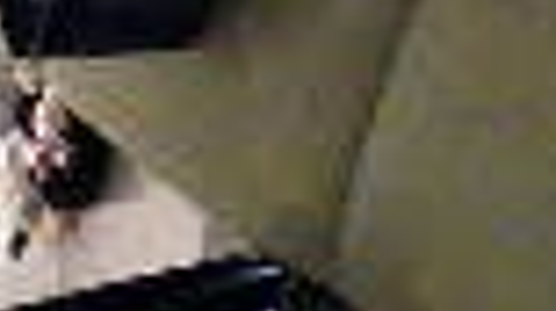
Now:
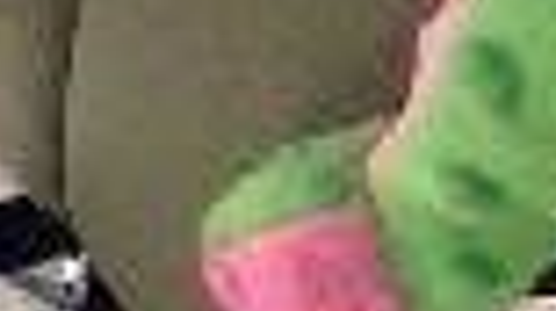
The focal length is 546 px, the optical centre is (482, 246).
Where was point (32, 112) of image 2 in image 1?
[307, 174]
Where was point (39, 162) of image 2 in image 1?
[310, 217]
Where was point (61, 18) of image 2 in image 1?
[360, 97]
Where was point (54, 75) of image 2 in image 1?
[345, 145]
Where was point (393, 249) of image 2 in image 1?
out of view
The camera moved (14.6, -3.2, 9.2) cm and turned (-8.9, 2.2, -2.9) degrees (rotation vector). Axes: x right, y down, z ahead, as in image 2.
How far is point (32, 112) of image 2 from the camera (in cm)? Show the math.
Match in image 1: (307, 174)
Lens distortion: too large to triangulate
Estimated depth ≈ 28.0 cm
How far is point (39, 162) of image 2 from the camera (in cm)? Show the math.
Match in image 1: (310, 217)
Lens distortion: too large to triangulate
Estimated depth ≈ 29.6 cm
